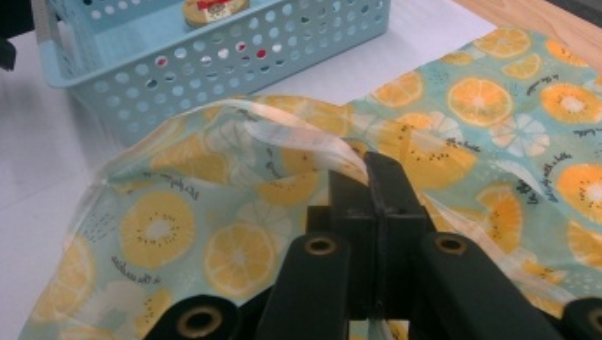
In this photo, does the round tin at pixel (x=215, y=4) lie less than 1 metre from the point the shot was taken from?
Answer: Yes.
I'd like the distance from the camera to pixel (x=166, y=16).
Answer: 0.439 metres.
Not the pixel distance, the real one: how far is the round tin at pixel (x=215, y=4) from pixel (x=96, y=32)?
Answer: 0.144 metres.
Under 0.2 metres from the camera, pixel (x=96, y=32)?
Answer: No.
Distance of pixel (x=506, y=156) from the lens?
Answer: 0.266 metres.
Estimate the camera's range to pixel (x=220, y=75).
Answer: 0.314 metres.
